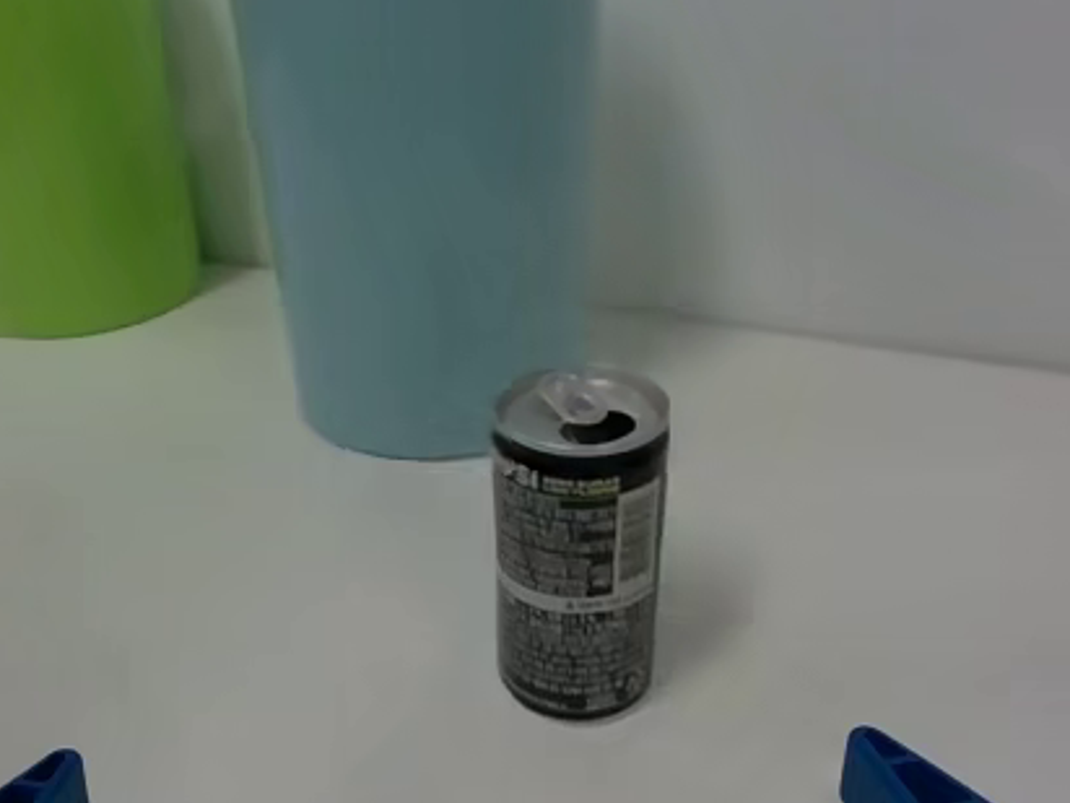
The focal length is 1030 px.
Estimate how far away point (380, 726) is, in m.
0.332
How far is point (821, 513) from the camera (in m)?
0.423
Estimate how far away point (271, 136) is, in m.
0.422
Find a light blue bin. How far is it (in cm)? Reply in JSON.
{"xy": [416, 165], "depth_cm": 40.1}
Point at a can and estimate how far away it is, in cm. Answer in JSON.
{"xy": [583, 544], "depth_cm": 28.7}
